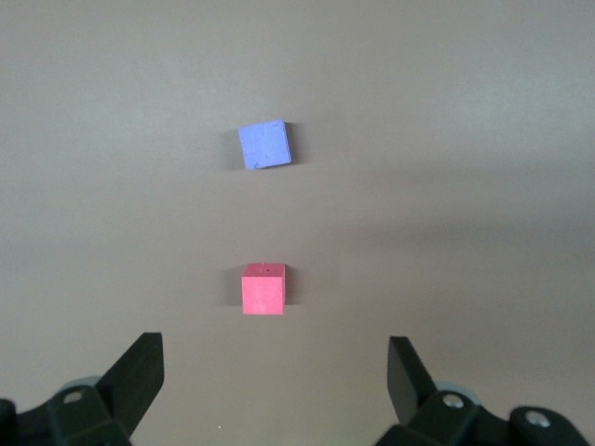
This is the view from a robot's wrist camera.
Operator: Needed: the hand-frame displacement taking the fingertips to the purple cube near (266, 145).
Robot: left by 36 mm, then up by 123 mm, then forward by 371 mm
Operator: Is the red cube near (264, 289) leftward or rightward of the gripper?
Robot: left
Operator: How far away along the pointing direction is the red cube near (264, 289) from the gripper fingertips?
Robot: roughly 392 mm
